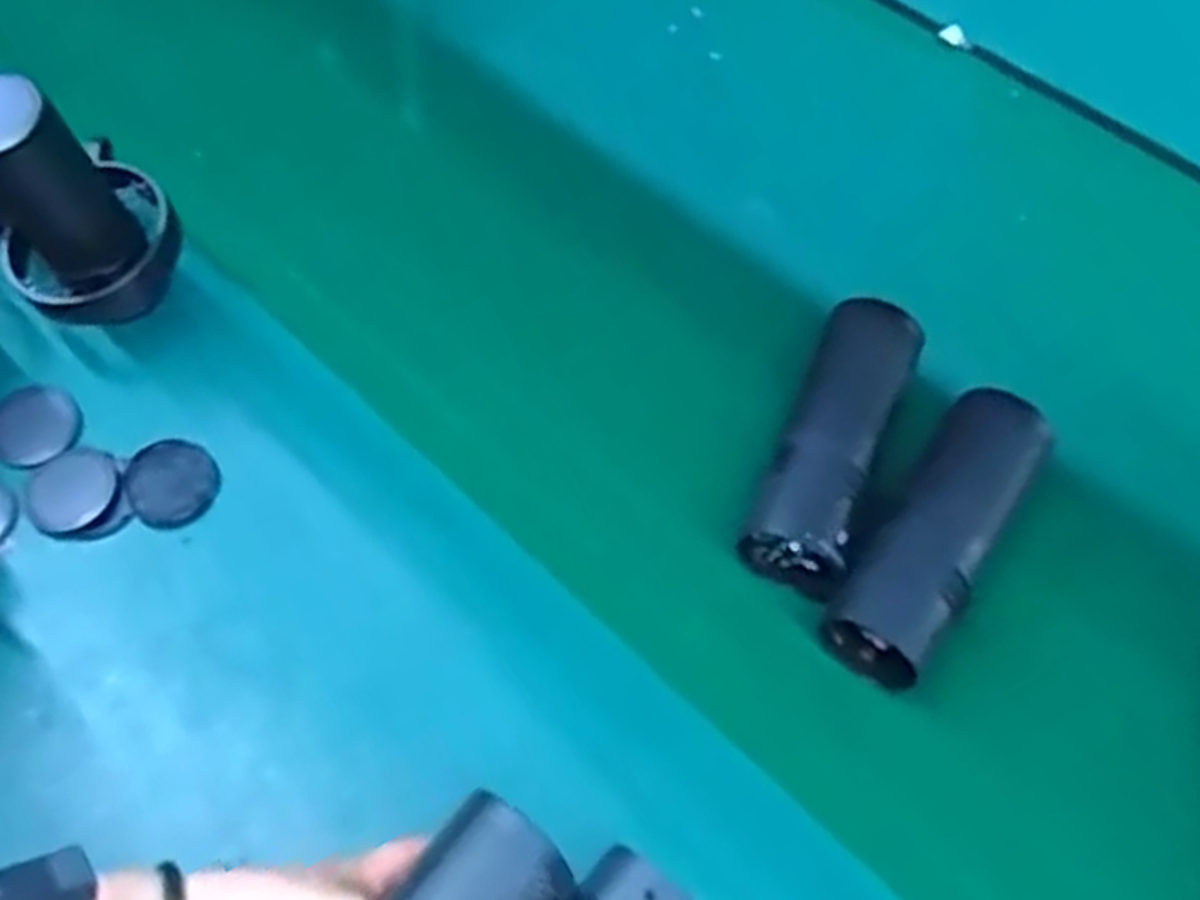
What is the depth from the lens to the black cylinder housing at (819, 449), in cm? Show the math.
Opposite edges: (880, 299), (781, 583)
Physical span across the view ~ 16.3 cm
Apparent span = sqrt((880 - 781)**2 + (583 - 299)**2) = 301 px
Focal length ~ 1210 px
Depth = focal length * physical span / apparent span = 1210 * 16.3 / 301 = 65.5 cm
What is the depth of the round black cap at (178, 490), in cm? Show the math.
Opposite edges: (123, 485), (221, 485)
Physical span across the view ~ 5.4 cm
Apparent span = 221 - 123 = 98 px
Depth = focal length * physical span / apparent span = 1210 * 5.4 / 98 = 66.7 cm
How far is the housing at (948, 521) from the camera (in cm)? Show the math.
Opposite edges: (1022, 399), (856, 671)
Physical span across the view ~ 16.3 cm
Apparent span = sqrt((1022 - 856)**2 + (671 - 399)**2) = 319 px
Depth = focal length * physical span / apparent span = 1210 * 16.3 / 319 = 61.8 cm
